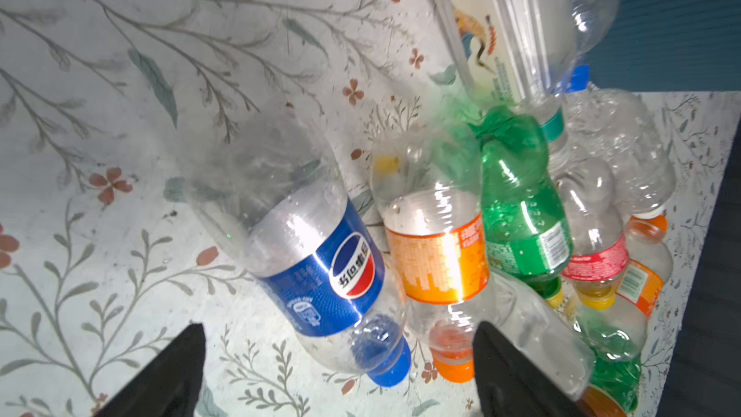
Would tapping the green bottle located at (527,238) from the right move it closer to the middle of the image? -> yes
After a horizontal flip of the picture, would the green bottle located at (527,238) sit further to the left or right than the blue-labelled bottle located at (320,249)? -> left
